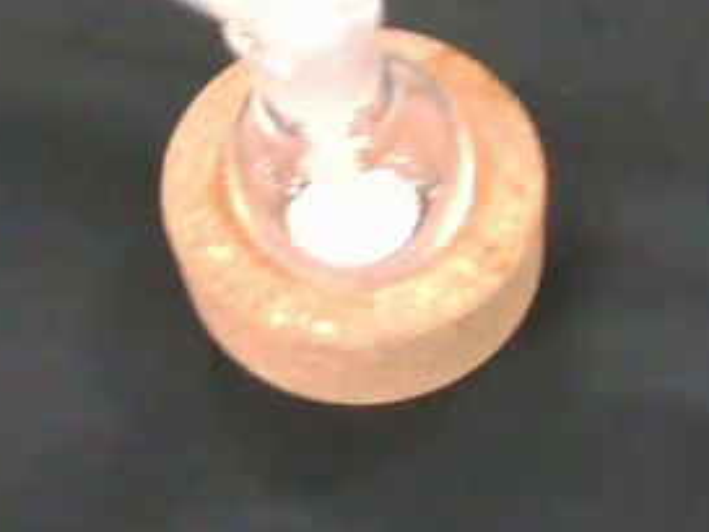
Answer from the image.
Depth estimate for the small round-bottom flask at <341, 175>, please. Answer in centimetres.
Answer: about 31.8 centimetres
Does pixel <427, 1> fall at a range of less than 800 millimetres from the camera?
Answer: yes
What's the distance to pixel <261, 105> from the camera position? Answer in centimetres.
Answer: about 30.7 centimetres
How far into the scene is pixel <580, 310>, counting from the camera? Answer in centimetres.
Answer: about 34.8 centimetres
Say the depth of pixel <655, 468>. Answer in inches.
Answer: about 12.9 inches
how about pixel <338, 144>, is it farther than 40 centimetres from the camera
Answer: no
